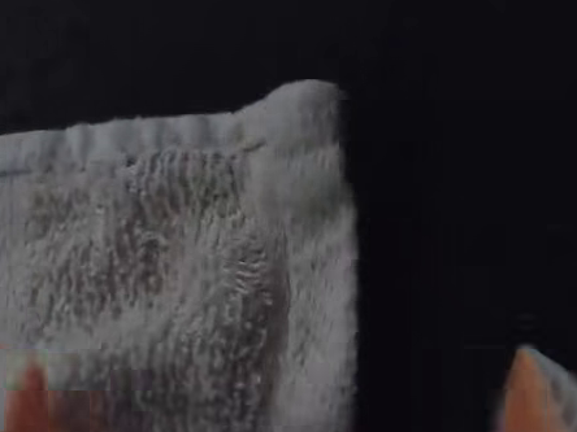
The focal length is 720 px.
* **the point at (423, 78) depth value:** 14.2cm
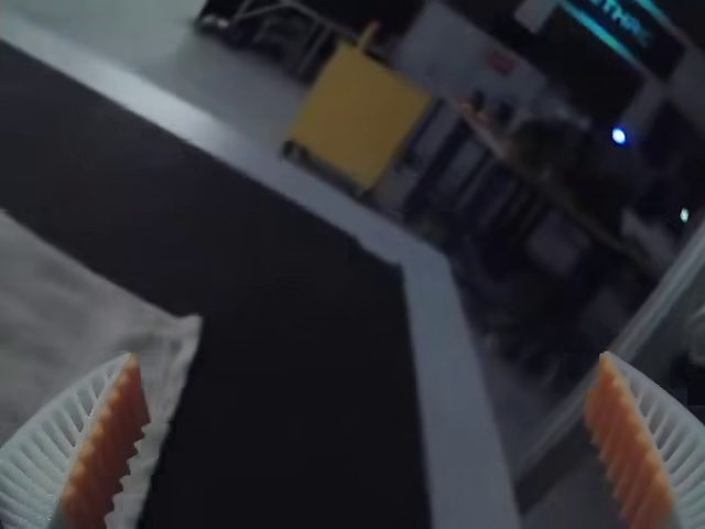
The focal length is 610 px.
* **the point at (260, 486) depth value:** 39.5cm
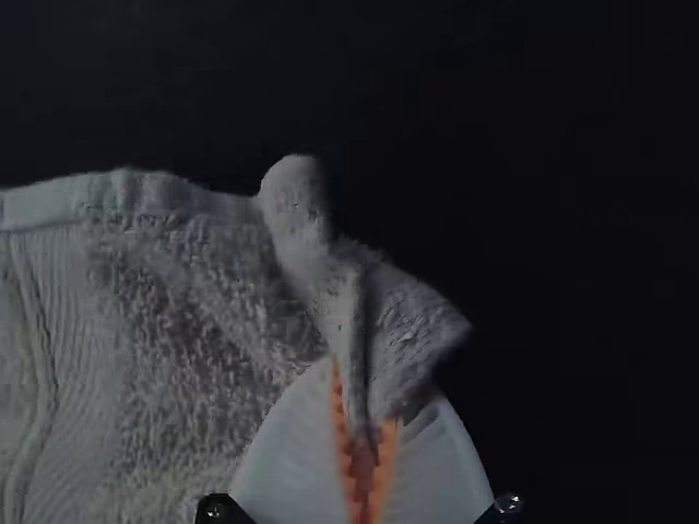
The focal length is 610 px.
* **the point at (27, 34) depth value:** 15.1cm
